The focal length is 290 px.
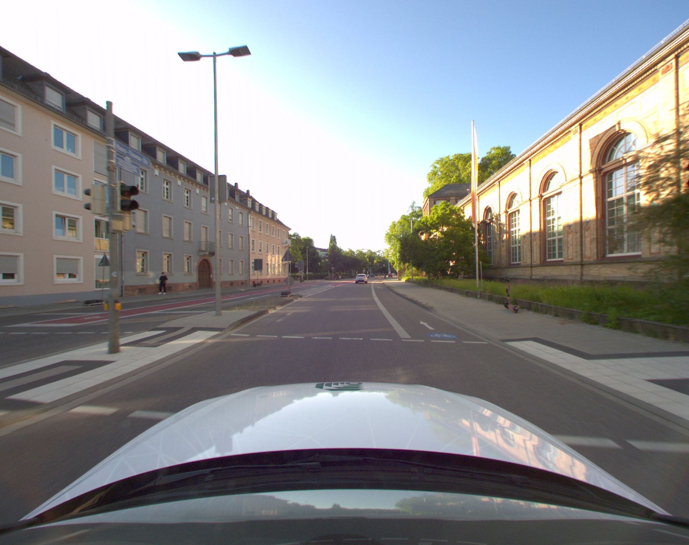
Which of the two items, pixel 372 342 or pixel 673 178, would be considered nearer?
pixel 372 342

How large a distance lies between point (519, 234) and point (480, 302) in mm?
13492

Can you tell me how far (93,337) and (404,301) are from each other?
14.1 meters

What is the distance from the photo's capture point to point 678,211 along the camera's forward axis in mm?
6261

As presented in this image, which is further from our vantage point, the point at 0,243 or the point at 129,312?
the point at 0,243

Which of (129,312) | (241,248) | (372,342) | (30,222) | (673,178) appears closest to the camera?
(372,342)

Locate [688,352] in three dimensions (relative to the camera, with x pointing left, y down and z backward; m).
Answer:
(-5.81, 1.33, -5.09)

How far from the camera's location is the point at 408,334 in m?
7.41

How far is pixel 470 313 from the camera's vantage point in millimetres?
10811

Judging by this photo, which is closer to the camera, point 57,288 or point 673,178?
point 673,178

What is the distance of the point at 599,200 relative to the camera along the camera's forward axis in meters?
15.2

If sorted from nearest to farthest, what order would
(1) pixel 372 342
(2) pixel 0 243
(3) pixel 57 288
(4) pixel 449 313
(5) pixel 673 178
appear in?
(1) pixel 372 342
(5) pixel 673 178
(4) pixel 449 313
(2) pixel 0 243
(3) pixel 57 288

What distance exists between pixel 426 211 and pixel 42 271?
60926mm

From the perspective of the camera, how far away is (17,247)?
14878mm

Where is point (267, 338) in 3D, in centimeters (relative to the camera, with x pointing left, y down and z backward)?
(183, 153, -672)

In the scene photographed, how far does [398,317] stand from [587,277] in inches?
488

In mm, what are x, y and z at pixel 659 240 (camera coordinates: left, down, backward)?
(-6584, -656, -6274)

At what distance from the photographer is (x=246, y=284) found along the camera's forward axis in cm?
4186

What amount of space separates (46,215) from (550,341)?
965 inches

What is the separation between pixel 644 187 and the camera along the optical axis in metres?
6.84

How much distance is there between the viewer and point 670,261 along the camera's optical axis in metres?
6.68

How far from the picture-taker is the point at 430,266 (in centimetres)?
2796

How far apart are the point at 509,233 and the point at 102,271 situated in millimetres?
31663
